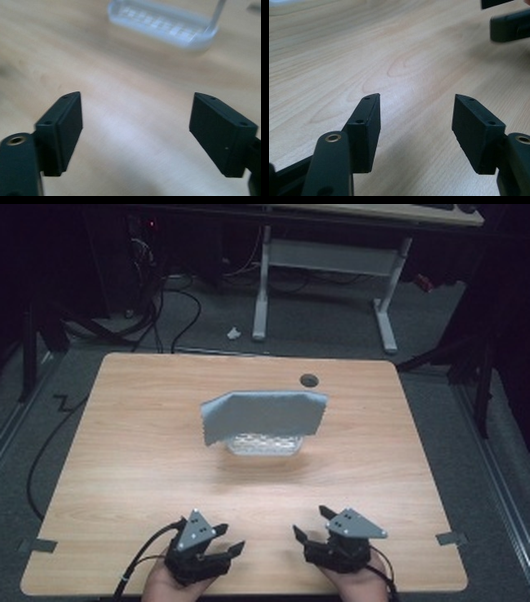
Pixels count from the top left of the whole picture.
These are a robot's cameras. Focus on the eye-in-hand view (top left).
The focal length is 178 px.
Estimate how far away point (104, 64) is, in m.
0.211
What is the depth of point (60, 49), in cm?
22.9
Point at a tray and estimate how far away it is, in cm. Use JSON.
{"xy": [161, 22], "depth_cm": 26.8}
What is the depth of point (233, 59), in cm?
22.1
